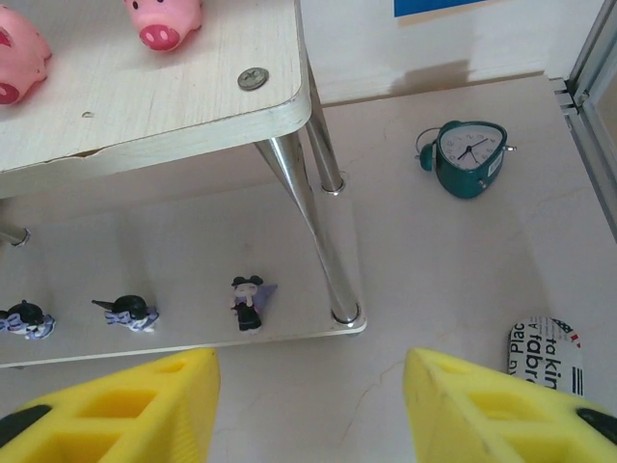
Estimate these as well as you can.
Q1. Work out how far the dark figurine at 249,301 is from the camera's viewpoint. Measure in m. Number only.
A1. 0.38

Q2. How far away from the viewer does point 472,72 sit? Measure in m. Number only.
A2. 0.57

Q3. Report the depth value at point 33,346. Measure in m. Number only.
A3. 0.45

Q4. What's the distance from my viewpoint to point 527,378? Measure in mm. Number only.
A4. 353

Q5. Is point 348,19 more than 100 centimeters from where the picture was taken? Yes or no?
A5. No

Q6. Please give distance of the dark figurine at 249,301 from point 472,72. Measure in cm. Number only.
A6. 48

